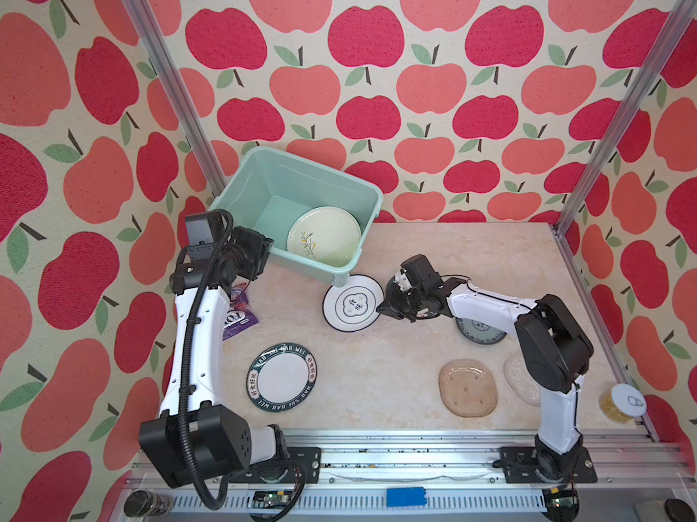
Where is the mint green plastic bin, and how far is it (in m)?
(269, 190), 0.957 m
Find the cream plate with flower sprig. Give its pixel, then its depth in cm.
(328, 235), 95.0 cm
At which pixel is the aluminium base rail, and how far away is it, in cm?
(335, 478), 74.1 cm
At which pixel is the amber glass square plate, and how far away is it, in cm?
(467, 388), 86.8 cm
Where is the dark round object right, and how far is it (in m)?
(679, 511), 0.617 m
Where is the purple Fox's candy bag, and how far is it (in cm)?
(240, 315), 96.6 cm
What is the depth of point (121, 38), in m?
0.708
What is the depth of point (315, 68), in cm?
87.9
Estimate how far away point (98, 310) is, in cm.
65.1
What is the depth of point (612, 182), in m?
1.002
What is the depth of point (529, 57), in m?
0.862
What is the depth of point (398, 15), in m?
0.796
